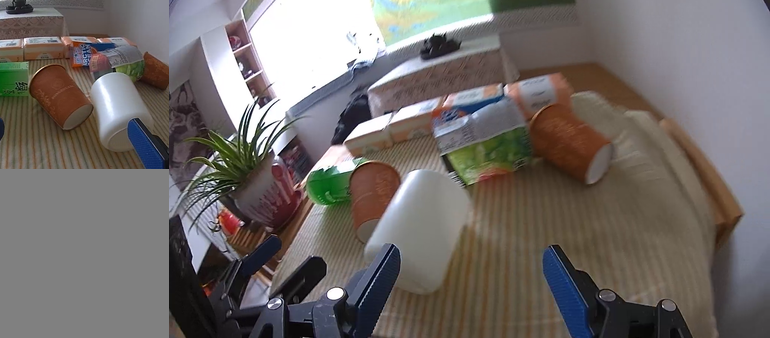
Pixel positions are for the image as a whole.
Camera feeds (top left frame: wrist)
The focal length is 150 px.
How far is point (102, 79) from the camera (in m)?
0.22
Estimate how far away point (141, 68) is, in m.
0.28
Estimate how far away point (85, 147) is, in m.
0.19
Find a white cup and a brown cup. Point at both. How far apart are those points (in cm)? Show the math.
White cup: at (118, 109), depth: about 16.1 cm
Brown cup: at (60, 96), depth: about 19.6 cm
Offset in the image plane: about 6.8 cm
Depth offset = 19.6 - 16.1 = 3.5 cm
Total distance = sqrt(offset in the image plane^2 + depth offset^2) = sqrt(6.8^2 + 3.5^2) = 7.6 cm
